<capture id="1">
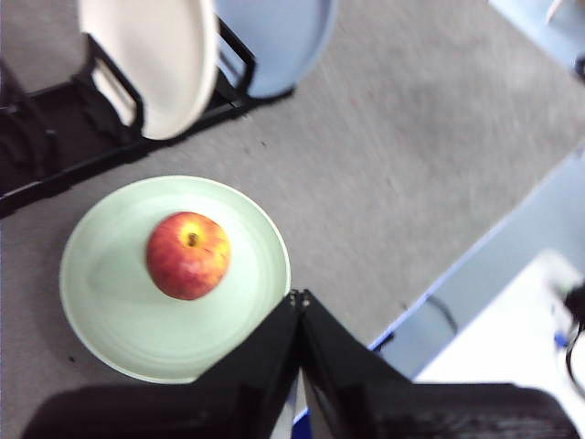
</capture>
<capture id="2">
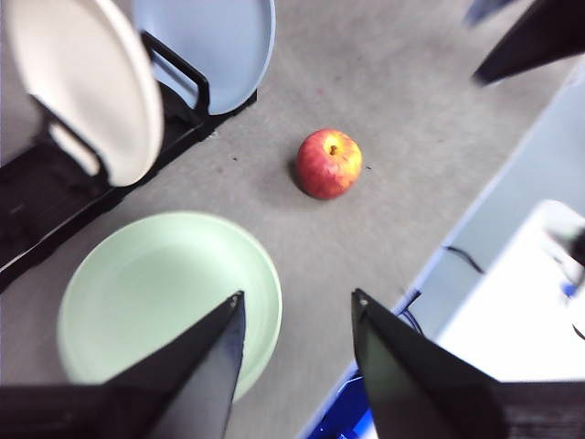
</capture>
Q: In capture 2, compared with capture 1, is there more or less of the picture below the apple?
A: more
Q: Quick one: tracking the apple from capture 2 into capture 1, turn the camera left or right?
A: left
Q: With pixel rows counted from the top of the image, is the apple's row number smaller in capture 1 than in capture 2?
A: no
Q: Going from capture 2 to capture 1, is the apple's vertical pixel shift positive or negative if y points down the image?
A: positive
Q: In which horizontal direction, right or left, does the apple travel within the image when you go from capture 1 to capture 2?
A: right
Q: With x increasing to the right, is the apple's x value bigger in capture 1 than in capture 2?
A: no
